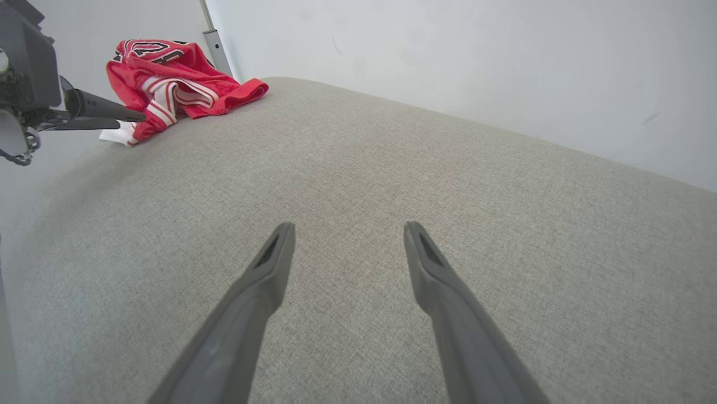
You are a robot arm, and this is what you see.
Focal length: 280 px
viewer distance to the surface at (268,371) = 14.0 cm
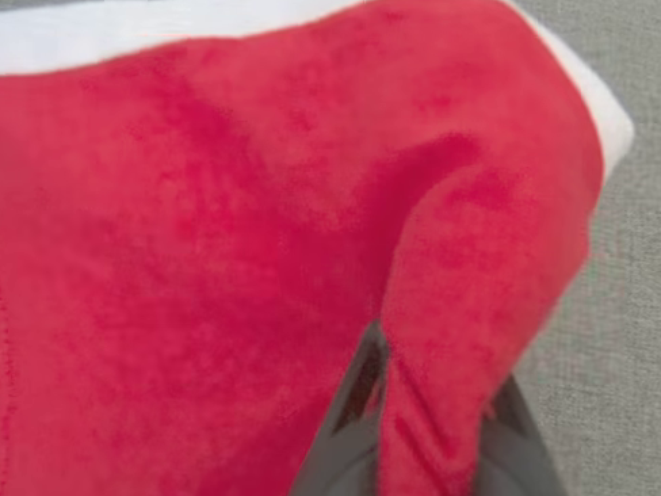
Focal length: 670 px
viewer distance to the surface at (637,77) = 22.9 cm
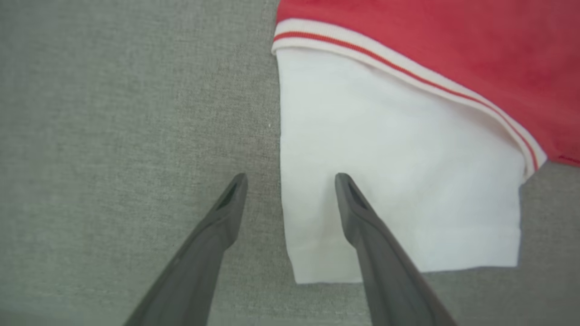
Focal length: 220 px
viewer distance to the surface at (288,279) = 10.9 cm
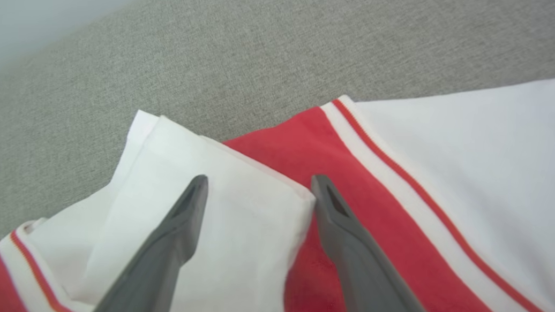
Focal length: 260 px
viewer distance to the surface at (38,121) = 16.2 cm
